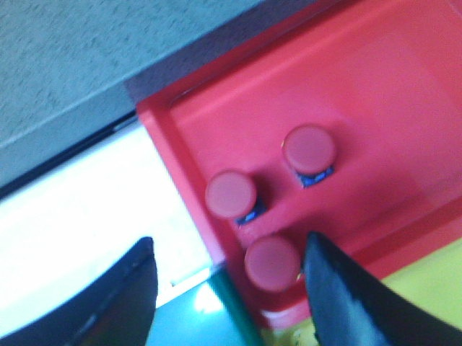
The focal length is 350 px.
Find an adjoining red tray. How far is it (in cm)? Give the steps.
Pixel: (369, 71)
Endpoints: (286, 34), (407, 264)
Apparent size = sqrt((407 - 286)^2 + (264 - 34)^2) = 260 px
True size ≈ 23.3 cm
Depth = focal length * true size / apparent size = 350 * 23.3 / 260 = 31.4 cm
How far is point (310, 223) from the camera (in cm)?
31.8
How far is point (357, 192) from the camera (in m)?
0.315
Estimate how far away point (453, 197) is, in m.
0.300
